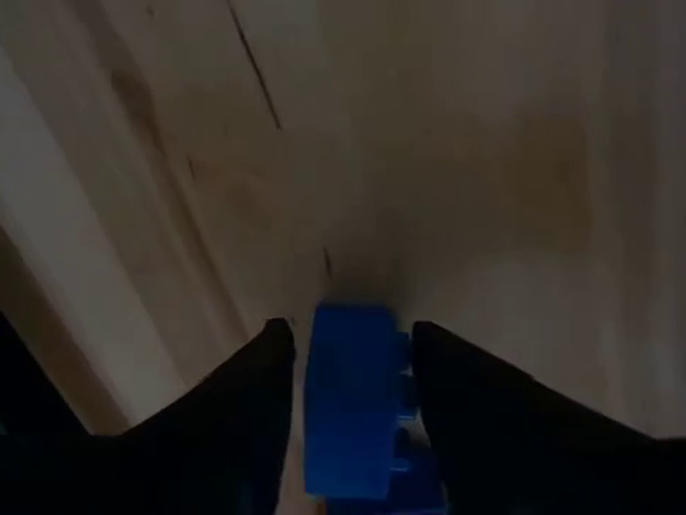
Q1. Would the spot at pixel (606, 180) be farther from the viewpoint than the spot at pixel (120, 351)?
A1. No

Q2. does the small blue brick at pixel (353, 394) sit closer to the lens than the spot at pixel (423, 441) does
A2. Yes

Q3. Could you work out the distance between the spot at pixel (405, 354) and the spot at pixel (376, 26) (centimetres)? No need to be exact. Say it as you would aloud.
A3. Seven centimetres

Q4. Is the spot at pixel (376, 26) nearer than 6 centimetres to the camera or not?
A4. No

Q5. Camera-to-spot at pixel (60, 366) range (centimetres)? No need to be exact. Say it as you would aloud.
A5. Thirteen centimetres

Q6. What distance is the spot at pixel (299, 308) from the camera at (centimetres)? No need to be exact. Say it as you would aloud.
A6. Twelve centimetres

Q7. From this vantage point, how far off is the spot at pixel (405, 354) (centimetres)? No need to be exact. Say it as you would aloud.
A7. Ten centimetres

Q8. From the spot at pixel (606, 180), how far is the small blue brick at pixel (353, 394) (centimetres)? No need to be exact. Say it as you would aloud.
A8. Seven centimetres

